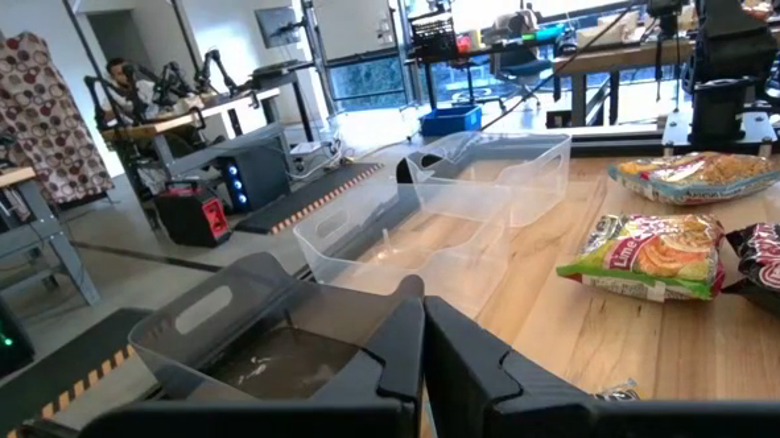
axial distance tip to the Lime Chili Shrimp packet near x=647, y=257 ... 8.7 inches.
lateral correction for the Lime Chili Shrimp packet near x=647, y=257 ... Right.
fingertip-to-dark packet near x=764, y=243 distance ... 13.4 inches.
